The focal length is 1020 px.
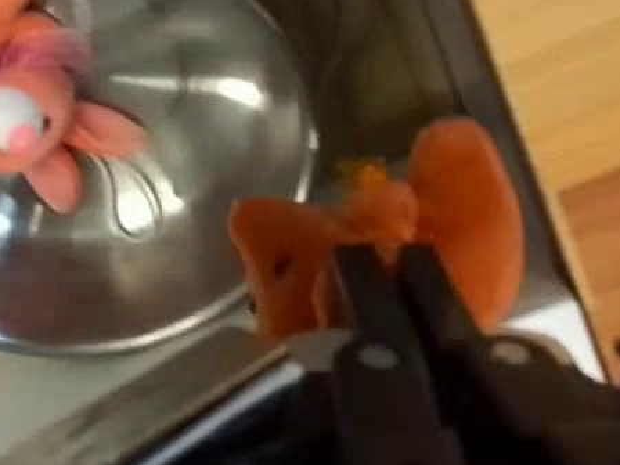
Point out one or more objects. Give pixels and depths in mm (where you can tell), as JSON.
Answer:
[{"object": "orange plush toy", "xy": [465, 191]}, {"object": "round silver pot", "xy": [10, 288], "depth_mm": 269}]

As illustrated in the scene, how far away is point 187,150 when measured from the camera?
0.283 meters

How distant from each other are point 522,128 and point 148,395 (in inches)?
4.36

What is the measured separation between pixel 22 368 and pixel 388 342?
0.640 feet

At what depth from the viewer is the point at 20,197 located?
0.277m

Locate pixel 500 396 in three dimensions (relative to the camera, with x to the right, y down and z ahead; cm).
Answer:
(2.1, 1.8, 11.6)

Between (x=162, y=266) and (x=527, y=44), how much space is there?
125mm

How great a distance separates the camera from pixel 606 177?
0.678 feet

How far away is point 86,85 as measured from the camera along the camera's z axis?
27.3 centimetres

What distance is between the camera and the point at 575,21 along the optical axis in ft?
0.628

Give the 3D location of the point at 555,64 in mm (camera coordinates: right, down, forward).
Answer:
(46, -32, 195)

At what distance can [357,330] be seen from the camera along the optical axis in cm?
13.0

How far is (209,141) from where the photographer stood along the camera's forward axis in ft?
0.922

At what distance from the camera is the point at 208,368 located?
12.0 centimetres
